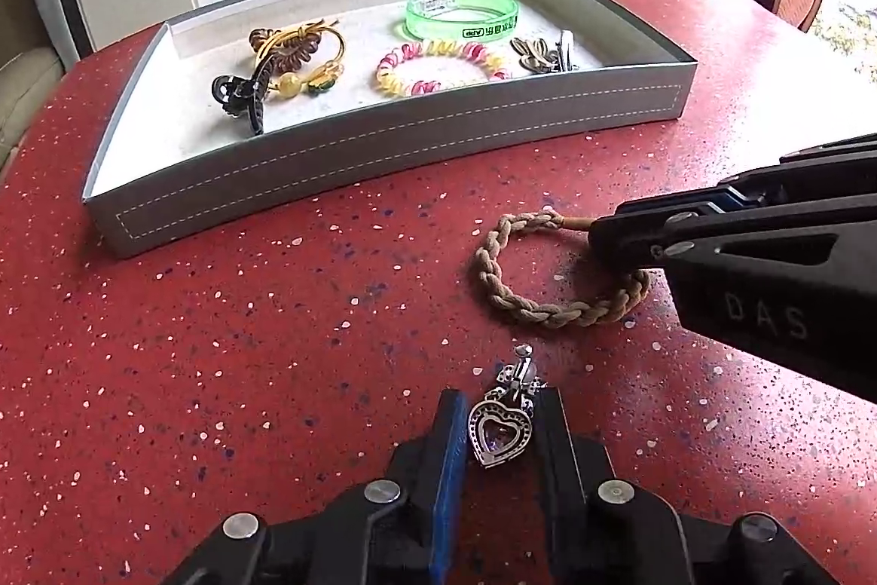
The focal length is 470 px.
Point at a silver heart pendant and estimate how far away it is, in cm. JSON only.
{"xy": [498, 429], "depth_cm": 12.8}
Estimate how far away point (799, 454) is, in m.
0.13
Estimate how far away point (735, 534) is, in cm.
6.4
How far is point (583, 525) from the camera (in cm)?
7.2
